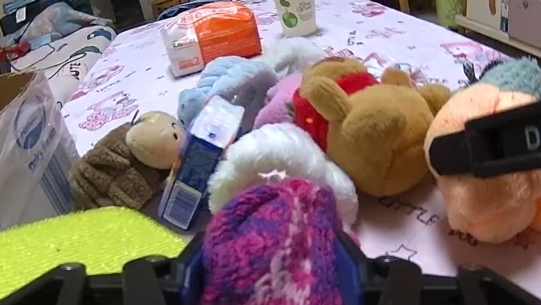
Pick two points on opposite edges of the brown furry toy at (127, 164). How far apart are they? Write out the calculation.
Real span ≈ 4.6 cm
Opposite edges: (101, 138), (156, 193)
Span in pixels = √((156 - 101)² + (193 - 138)²) = 78 px
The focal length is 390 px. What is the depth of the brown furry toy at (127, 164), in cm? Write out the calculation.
Distance = focal length × real span / span in pixels = 390 × 4.6 / 78 = 23.0 cm
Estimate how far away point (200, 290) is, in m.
0.11
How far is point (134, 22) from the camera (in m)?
3.89
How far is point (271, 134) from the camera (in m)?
0.18
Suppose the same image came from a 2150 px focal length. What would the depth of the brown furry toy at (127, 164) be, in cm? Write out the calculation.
Distance = focal length × real span / span in pixels = 2150 × 4.6 / 78 = 126.8 cm
